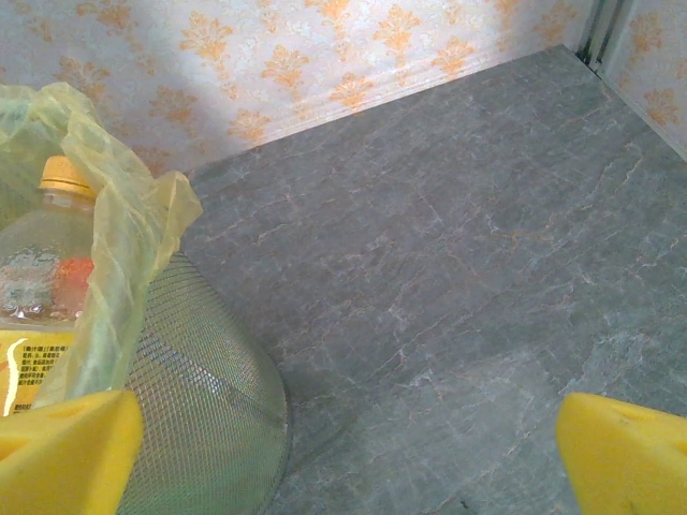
As the gripper's camera sees it, which way, up or down, to aim at the yellow cap at (59, 176)? up
To aim straight at the yellow bag at (118, 216), how far up or down in the end effector's frame should the gripper travel? Answer in millimeters. up: 18 millimeters
My fingers vs the yellow cap at (59, 176): how far apart, left to right? Answer in millimeters. left: 142 millimeters
Looking down the gripper's axis, how far ahead of the tips is the yellow cap at (59, 176)? Answer in millimeters. 132 millimeters
Looking down the gripper's axis, how far ahead of the tips is the yellow bag at (118, 216)? Answer in millimeters. 74 millimeters
